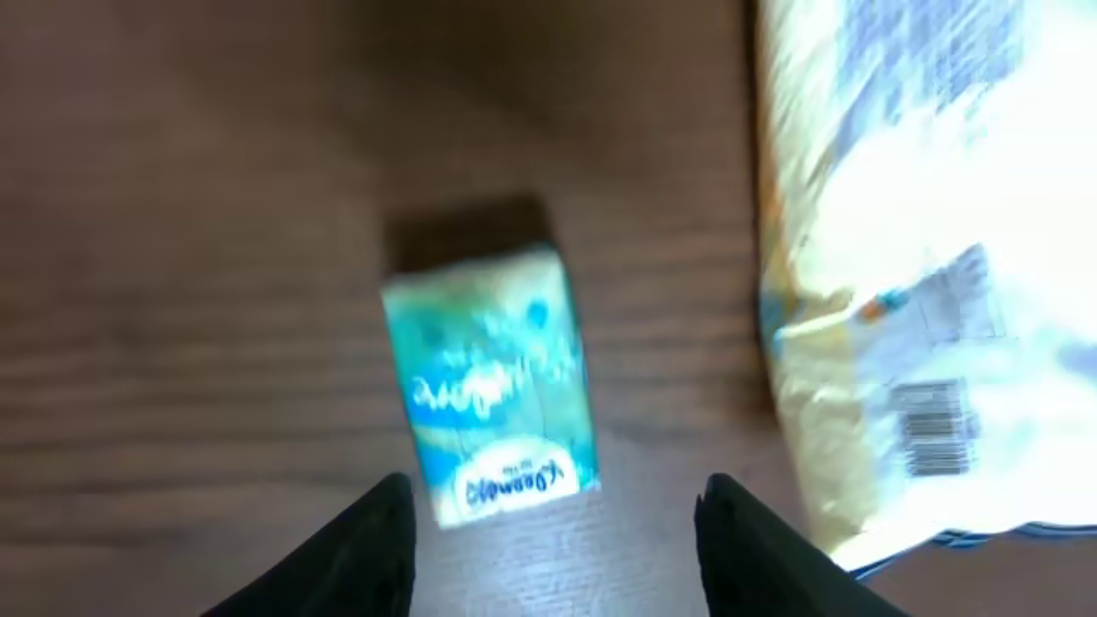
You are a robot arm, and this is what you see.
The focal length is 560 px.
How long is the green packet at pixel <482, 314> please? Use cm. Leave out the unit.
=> 7
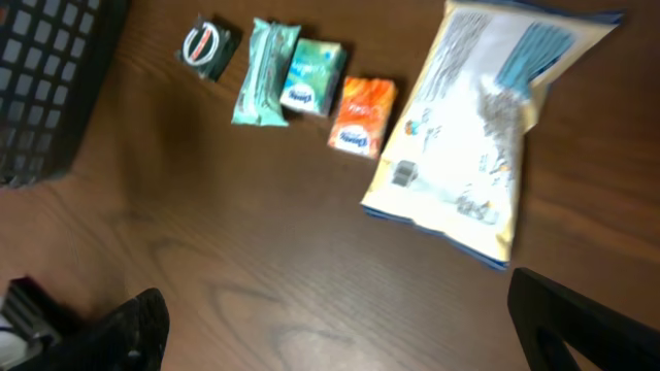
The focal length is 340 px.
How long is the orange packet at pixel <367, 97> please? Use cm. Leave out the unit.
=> 7
